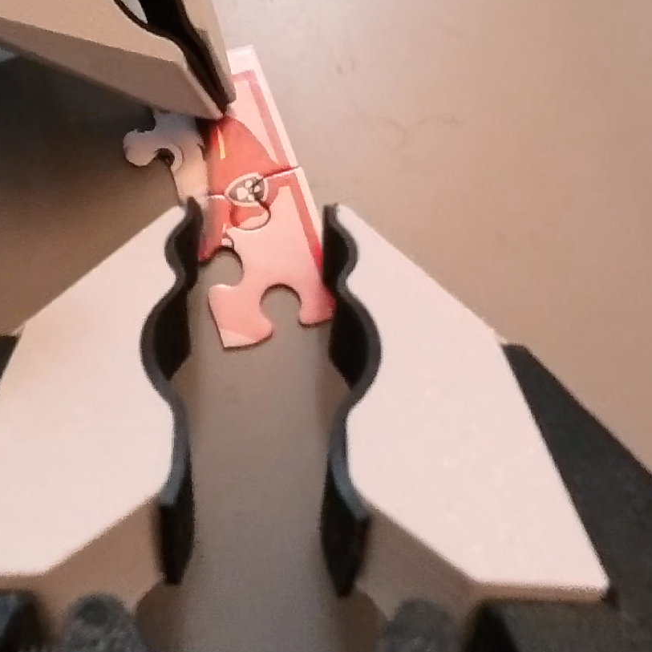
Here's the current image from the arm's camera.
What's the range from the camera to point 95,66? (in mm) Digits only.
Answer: 134
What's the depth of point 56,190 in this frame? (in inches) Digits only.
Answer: 6.4
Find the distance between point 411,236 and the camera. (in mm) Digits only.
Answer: 167
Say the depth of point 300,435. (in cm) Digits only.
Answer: 15.5
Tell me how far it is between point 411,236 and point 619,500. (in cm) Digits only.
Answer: 10.1
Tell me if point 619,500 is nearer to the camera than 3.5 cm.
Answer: no
